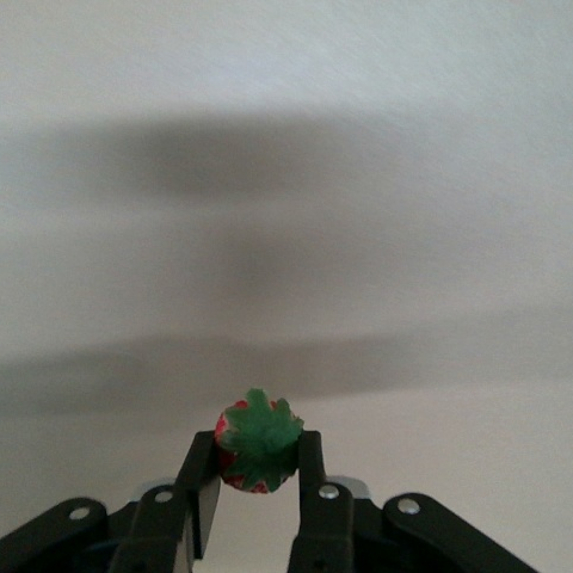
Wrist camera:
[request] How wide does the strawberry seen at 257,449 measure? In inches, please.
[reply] around 1.0 in
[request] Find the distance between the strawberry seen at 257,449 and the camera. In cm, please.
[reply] around 14.1 cm
